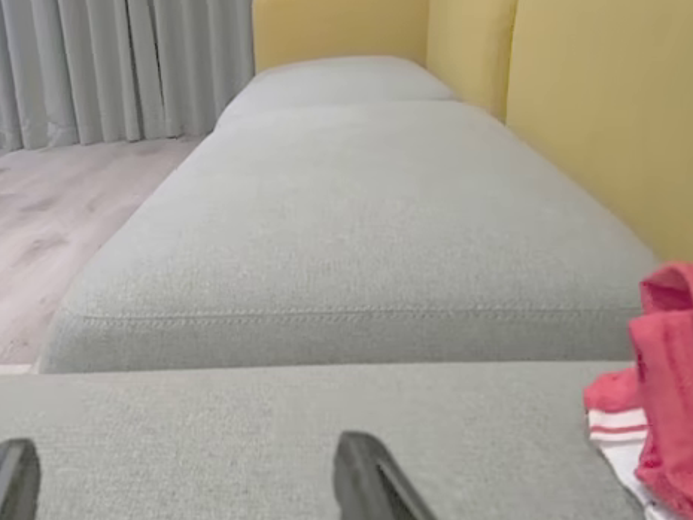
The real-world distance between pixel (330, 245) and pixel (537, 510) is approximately 41.9 centimetres.
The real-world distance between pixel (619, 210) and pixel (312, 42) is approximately 209.4 centimetres.
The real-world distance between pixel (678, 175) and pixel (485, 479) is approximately 55.2 centimetres.
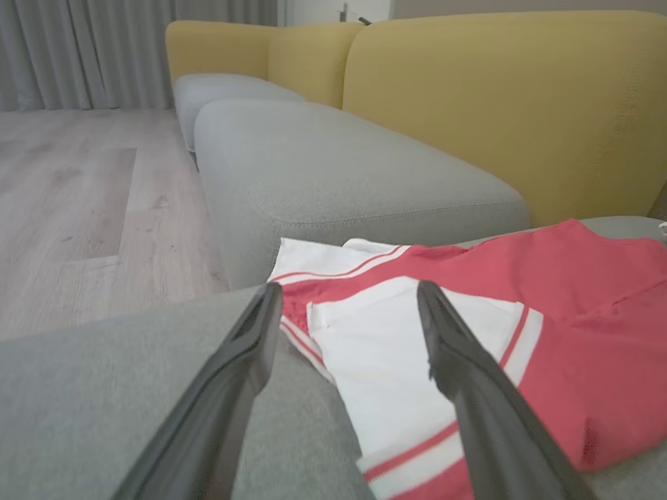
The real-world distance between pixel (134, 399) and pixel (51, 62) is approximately 341.8 centimetres.
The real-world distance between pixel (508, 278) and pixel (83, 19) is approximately 343.5 centimetres.
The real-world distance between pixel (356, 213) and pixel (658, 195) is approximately 72.3 centimetres.
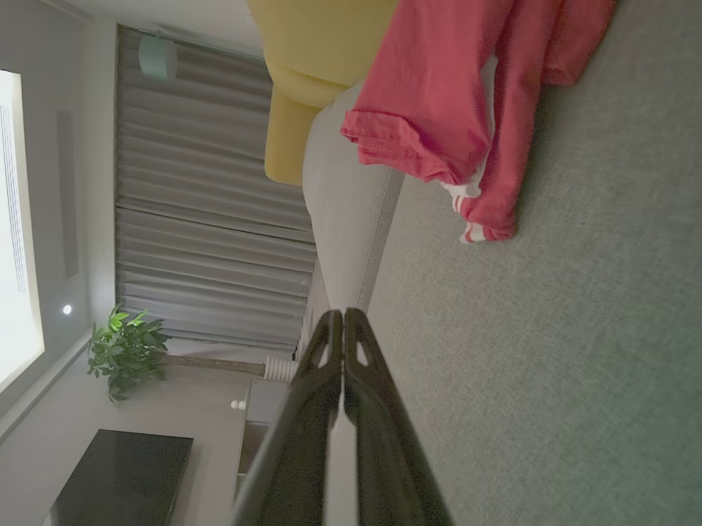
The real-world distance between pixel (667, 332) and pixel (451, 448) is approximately 12.3 centimetres.
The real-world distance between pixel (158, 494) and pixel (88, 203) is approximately 269.9 centimetres.
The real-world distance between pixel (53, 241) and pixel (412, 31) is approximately 383.2 centimetres.
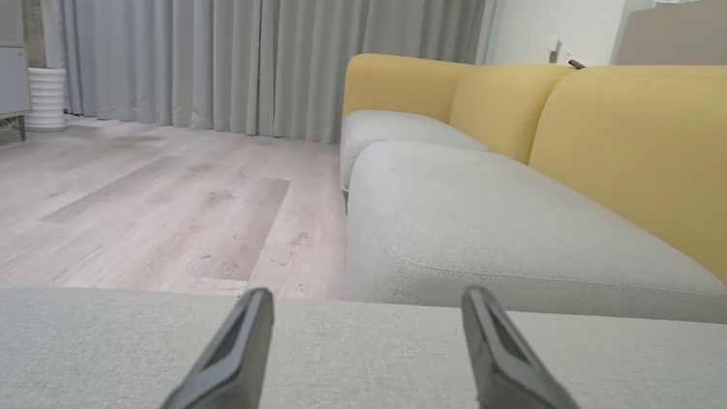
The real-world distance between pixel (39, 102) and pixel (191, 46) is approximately 108.9 centimetres.
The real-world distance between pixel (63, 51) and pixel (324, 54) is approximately 181.1 centimetres.
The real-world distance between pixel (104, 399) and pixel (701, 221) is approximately 94.4 centimetres.
